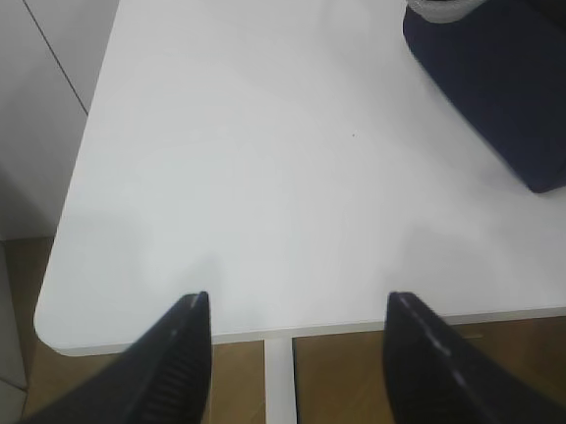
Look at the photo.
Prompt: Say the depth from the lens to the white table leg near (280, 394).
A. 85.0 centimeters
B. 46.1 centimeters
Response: A. 85.0 centimeters

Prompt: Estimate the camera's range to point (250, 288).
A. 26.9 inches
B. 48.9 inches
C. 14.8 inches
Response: C. 14.8 inches

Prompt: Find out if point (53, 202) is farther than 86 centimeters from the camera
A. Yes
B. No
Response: A. Yes

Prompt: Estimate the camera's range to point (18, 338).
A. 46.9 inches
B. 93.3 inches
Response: A. 46.9 inches

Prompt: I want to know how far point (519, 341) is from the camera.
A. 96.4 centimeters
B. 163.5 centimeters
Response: A. 96.4 centimeters

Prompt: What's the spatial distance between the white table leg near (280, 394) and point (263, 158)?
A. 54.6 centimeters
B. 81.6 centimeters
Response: A. 54.6 centimeters

